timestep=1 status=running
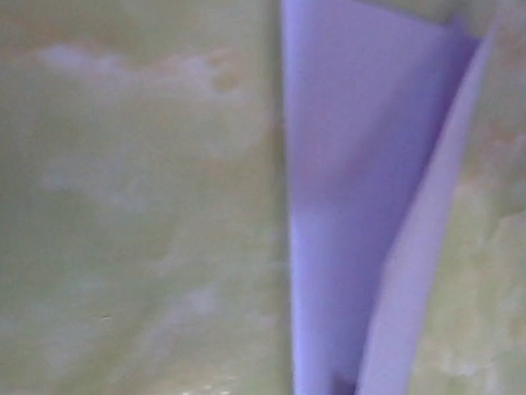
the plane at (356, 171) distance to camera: 138 mm.
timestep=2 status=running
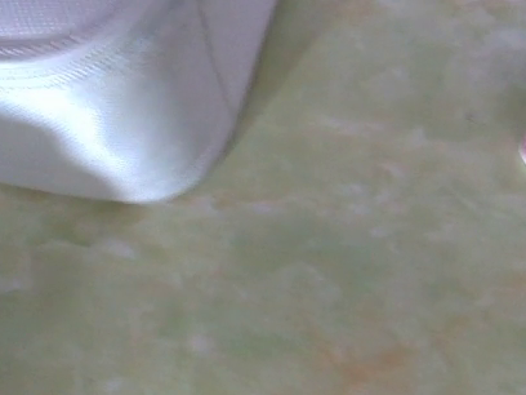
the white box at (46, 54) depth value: 150 mm.
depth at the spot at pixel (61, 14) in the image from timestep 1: 97 mm.
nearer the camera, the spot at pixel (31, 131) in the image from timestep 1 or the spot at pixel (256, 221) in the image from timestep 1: The spot at pixel (31, 131) in the image from timestep 1.
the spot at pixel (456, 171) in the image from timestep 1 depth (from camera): 164 mm.
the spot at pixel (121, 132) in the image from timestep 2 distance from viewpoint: 181 mm.
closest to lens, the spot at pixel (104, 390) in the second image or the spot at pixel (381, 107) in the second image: The spot at pixel (104, 390) in the second image.
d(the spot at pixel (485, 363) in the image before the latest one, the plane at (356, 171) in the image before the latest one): 93 mm.
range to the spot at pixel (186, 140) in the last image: 208 mm.
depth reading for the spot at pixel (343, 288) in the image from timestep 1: 135 mm.
